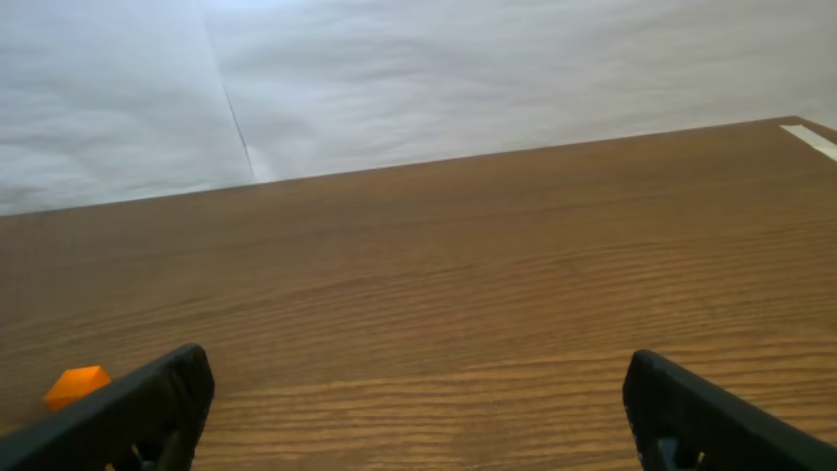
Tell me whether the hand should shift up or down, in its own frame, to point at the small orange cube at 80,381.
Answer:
down
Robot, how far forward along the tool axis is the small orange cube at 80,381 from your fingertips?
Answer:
145mm
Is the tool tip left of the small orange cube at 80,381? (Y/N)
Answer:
N
